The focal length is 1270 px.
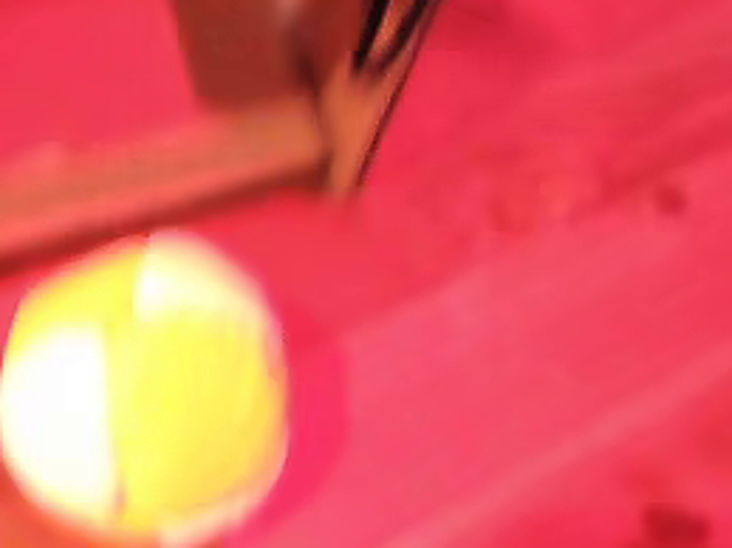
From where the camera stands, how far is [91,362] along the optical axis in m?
0.211

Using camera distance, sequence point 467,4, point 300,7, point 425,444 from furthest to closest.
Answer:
1. point 467,4
2. point 300,7
3. point 425,444

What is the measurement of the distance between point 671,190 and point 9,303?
0.601ft

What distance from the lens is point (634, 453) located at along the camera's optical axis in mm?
297

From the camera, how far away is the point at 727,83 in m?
0.398

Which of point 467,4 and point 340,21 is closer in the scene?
point 340,21

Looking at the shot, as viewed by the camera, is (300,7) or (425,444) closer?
(425,444)

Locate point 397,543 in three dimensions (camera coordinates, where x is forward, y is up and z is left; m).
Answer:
(0.262, -0.056, -0.007)

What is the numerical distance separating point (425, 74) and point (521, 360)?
0.095 metres

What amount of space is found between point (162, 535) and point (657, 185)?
193 mm

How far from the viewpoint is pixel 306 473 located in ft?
0.873

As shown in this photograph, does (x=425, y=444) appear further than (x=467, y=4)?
No

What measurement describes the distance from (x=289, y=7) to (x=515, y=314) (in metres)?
0.091

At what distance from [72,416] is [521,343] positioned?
0.130 m

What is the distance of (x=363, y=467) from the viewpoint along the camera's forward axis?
0.271 m

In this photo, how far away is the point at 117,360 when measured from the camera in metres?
0.212

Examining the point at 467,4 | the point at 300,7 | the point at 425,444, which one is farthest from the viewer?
the point at 467,4

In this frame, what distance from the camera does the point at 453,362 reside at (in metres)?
0.298

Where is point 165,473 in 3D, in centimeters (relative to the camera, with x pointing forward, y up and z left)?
(21.1, -3.4, 3.4)

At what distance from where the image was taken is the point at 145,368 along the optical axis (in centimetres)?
21.3

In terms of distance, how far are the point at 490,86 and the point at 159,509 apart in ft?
0.627

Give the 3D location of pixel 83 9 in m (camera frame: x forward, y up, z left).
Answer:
(0.281, 0.058, 0.062)

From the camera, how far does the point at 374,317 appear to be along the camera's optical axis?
299 mm
